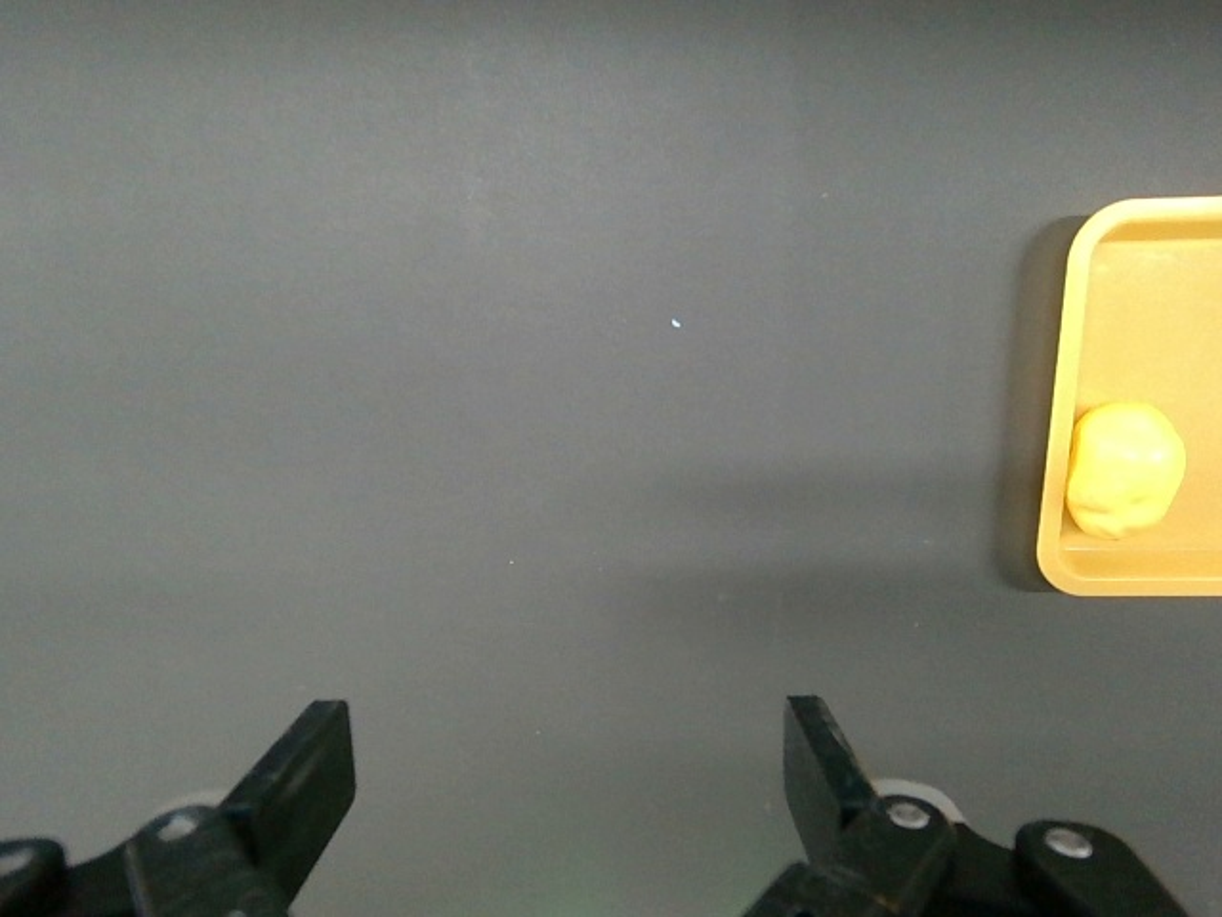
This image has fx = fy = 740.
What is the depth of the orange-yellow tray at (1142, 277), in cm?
49.4
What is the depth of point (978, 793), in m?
0.585
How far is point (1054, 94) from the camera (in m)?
0.470
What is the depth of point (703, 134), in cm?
48.6
